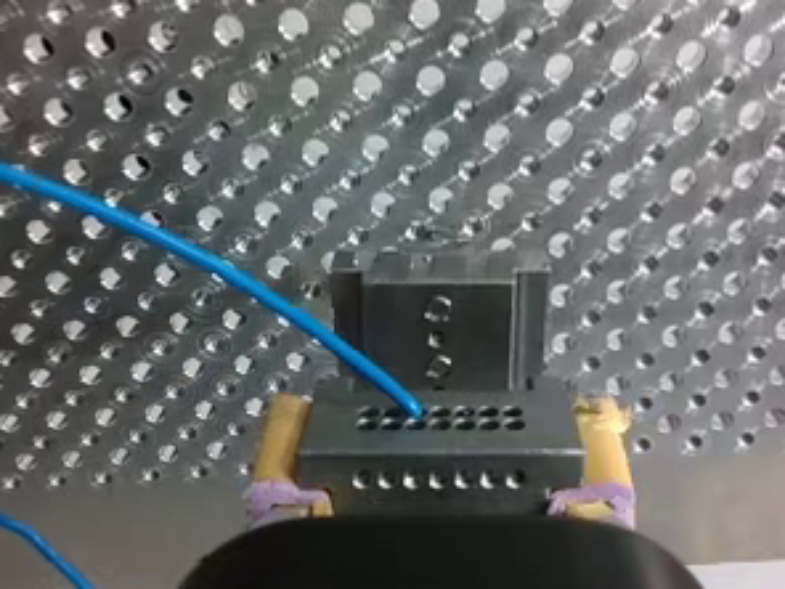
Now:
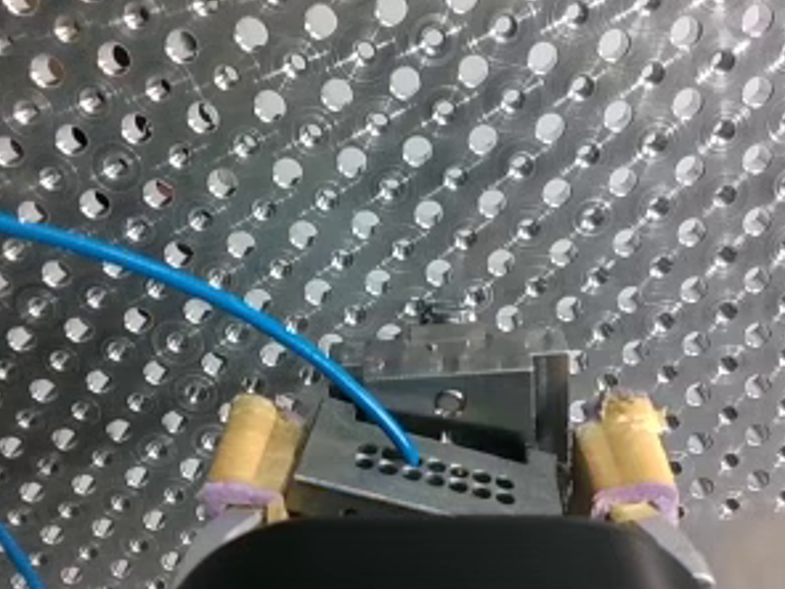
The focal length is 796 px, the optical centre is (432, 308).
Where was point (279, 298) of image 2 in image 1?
[288, 212]
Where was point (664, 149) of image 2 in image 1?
[665, 99]
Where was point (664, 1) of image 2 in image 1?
out of view
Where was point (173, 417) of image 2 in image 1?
[179, 319]
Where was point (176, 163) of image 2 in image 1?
[199, 73]
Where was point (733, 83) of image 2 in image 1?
[736, 40]
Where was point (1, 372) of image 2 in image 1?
[19, 262]
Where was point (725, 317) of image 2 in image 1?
[706, 264]
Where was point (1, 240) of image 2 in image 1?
[26, 135]
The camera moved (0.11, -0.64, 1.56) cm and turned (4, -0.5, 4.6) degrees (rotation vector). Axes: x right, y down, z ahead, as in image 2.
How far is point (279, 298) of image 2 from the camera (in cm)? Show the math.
Match in image 1: (288, 212)
Lens distortion: small
Corrected for the turn = (288, 212) rotated by (-4, 0.5, -4.6) degrees = (291, 280)
Shift in y = 280 - 298 = -18 px
Pixels from centre = 280 - 308 = -28 px
Depth = (focal length · move down - pixels from centre · move ahead) / shift = (796 · (-0.64) - (-28) · 1.56) / (-18) = (-509.44 - (-43.68)) / (-18) = -465.76 / (-18) = 25.9 cm
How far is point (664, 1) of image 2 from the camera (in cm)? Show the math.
Match in image 1: out of view, so can't triangulate
Depth by eye ≈ 22.3 cm
